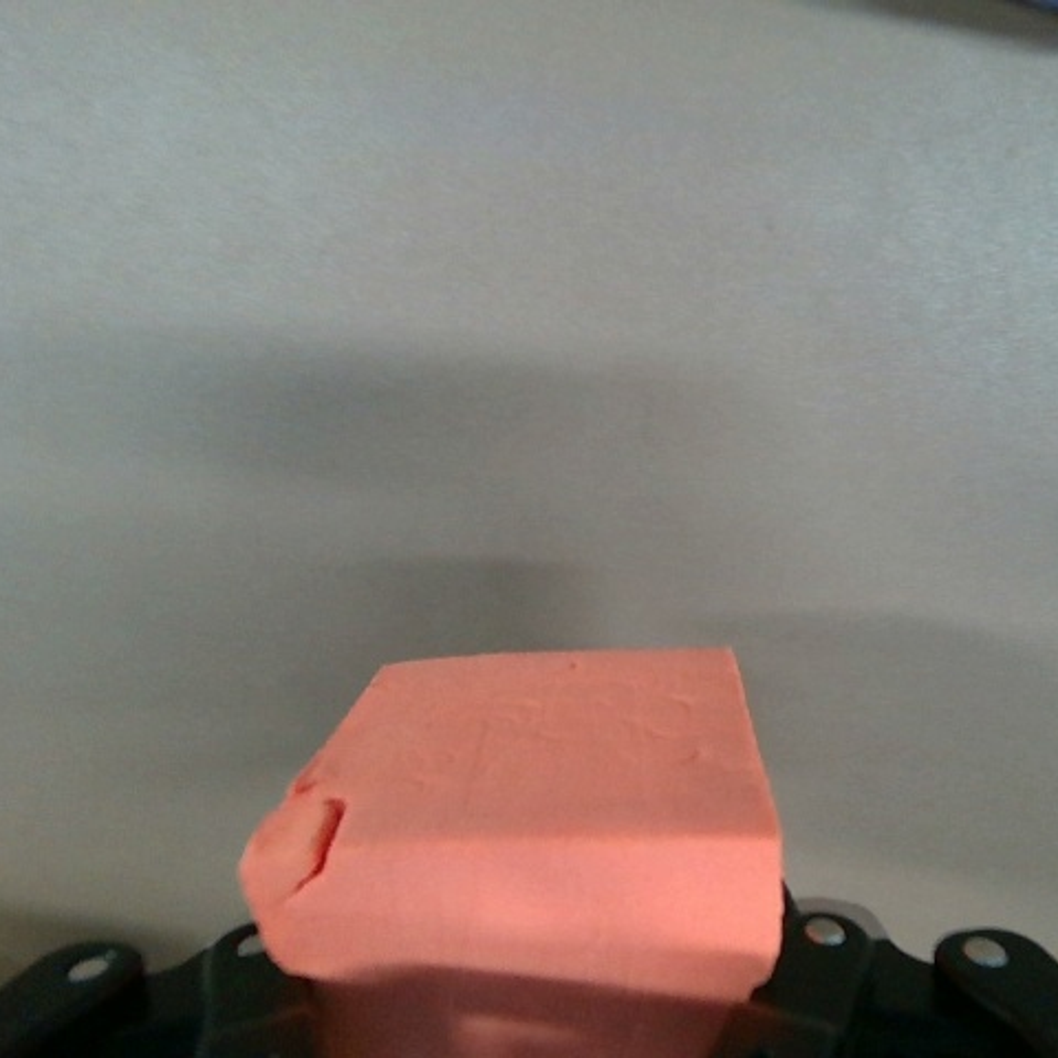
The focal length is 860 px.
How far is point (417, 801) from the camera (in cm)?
10.2
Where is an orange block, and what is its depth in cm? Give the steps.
Pixel: (521, 858)
Endpoints: (245, 854), (779, 854)
Size in the image = 779 - 245 = 534 px
Real size ≈ 6.1 cm
Depth = focal length × real size / size in the image = 860 × 6.1 / 534 = 9.8 cm
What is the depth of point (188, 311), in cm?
23.3
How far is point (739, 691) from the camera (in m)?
0.126
